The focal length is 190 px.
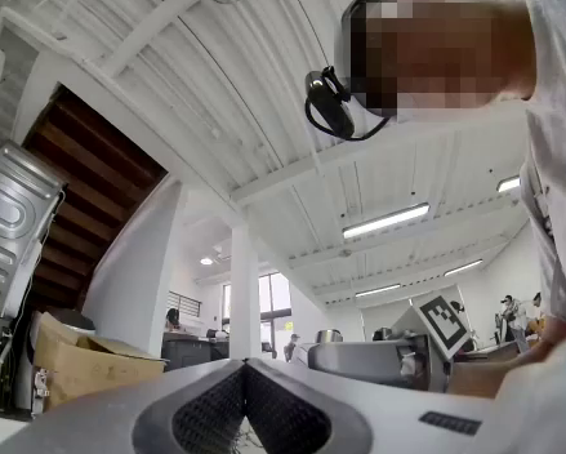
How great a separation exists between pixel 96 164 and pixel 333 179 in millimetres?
2493

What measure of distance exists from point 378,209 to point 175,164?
8.802 feet

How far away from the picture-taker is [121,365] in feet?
1.651

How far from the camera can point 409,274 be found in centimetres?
465.8

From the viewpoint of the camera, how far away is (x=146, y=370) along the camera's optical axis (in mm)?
594

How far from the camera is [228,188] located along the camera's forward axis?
2148 mm

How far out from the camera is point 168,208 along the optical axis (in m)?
1.620

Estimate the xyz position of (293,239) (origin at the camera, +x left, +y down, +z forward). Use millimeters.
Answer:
(-174, 201, 3262)

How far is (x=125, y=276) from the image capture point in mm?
1356

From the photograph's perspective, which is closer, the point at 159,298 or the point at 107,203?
the point at 159,298

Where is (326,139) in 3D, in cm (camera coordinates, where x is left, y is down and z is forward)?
(-45.1, -87.1, 194.0)

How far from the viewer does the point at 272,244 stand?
3.111 m

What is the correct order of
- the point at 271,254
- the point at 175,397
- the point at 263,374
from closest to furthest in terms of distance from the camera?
the point at 175,397
the point at 263,374
the point at 271,254

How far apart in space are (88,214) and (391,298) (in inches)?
298.22

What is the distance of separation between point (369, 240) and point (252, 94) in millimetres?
2924

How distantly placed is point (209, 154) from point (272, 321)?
19.185 ft

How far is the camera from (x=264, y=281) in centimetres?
676.9

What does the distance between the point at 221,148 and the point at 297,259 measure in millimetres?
2517

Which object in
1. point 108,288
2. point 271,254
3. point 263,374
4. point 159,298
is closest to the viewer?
point 263,374

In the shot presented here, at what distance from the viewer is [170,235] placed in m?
1.372

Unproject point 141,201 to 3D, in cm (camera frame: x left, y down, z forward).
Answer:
(141.3, -30.4, 165.7)

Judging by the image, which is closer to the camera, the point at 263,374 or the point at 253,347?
the point at 263,374

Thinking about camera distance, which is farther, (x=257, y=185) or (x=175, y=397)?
(x=257, y=185)
